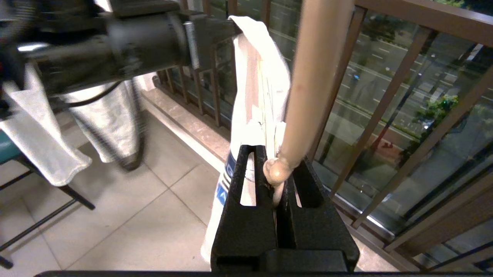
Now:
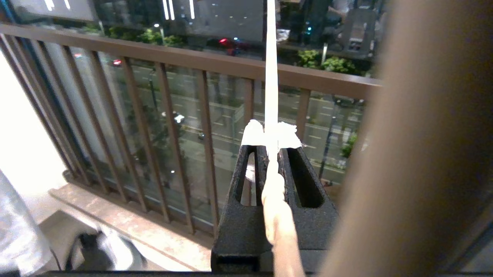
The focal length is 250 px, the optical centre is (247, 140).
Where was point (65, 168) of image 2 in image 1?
[155, 74]
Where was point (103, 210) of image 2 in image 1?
[182, 116]
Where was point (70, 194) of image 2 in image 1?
[156, 97]
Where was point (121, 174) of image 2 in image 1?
[202, 90]
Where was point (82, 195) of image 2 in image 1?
[166, 100]
